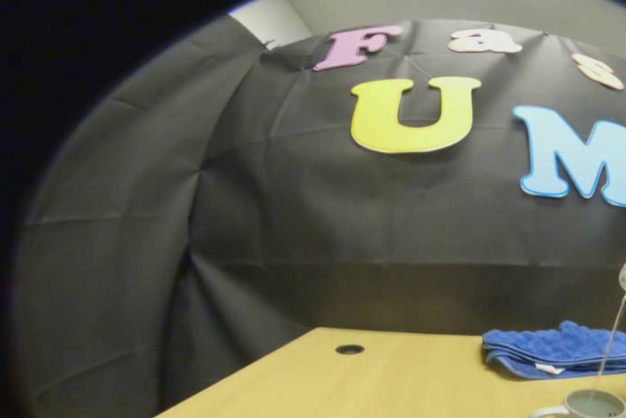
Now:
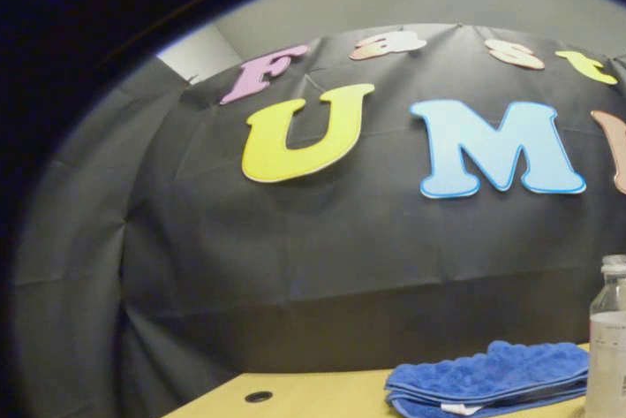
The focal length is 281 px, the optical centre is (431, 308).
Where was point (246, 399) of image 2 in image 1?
[337, 350]
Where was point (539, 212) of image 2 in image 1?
[611, 220]
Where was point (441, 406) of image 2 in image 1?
[535, 365]
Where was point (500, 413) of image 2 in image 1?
[578, 375]
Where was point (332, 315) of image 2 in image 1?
[428, 282]
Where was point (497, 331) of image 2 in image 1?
[566, 314]
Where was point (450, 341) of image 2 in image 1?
[525, 317]
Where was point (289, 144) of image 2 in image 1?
[401, 120]
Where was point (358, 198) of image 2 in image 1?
[465, 181]
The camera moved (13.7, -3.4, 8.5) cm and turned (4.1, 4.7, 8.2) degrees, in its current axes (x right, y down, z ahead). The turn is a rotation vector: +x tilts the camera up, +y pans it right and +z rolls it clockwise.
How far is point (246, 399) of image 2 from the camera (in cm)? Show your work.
Same point in image 1: (337, 350)
Lens distortion: too large to triangulate
Depth ≈ 43.0 cm
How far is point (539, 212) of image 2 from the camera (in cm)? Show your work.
Same point in image 1: (611, 220)
Lens distortion: too large to triangulate
Depth ≈ 55.5 cm
